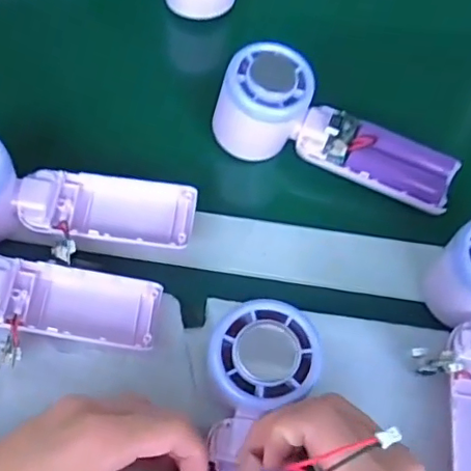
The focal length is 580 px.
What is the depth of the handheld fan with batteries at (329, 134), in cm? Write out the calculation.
Edge pixels: (218, 94), (460, 163)
Actual size: about 16.9 cm
Apparent size = sqrt((460 - 218)^2 + (163 - 94)^2) = 252 px
Depth = focal length * actual size / apparent size = 580 * 16.9 / 252 = 38.9 cm
